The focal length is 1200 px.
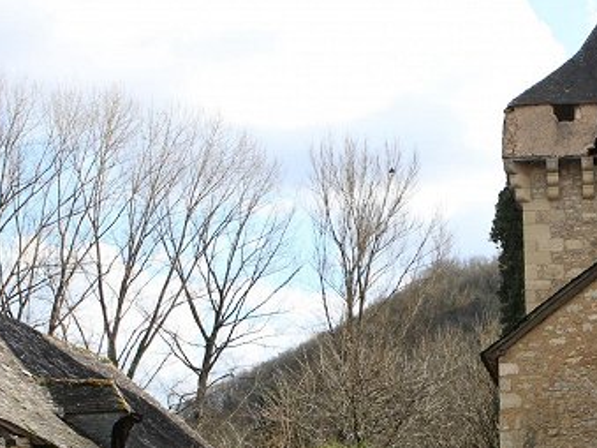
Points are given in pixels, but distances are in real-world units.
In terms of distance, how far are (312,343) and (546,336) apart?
29.0m

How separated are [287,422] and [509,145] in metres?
16.1

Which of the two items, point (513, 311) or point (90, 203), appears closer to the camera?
point (513, 311)

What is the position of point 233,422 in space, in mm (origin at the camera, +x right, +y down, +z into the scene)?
(-2064, 6288, 38159)

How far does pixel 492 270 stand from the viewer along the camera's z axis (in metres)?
51.0

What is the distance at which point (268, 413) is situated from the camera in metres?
34.2

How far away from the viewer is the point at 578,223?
722 inches

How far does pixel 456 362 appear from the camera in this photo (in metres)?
35.4

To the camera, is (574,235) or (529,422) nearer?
(529,422)

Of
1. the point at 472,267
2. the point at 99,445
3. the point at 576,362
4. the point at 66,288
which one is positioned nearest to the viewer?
the point at 576,362

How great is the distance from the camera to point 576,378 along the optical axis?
1385 centimetres

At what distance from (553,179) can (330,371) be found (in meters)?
15.4

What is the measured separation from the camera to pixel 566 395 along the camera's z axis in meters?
13.9

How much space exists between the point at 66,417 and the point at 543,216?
778cm

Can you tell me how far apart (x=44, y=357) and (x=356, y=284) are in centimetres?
1574

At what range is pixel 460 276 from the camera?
164ft

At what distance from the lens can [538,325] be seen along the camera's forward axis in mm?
14114

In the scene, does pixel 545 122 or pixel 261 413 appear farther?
pixel 261 413

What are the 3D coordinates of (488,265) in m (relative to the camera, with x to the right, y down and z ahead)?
(8.36, 1.81, 52.35)

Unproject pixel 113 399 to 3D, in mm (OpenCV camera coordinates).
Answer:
(-2689, 2565, 17755)

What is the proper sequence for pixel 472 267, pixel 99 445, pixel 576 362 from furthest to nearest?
pixel 472 267
pixel 99 445
pixel 576 362

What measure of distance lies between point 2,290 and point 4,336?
1211 centimetres

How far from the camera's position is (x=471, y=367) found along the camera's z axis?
33.8 meters
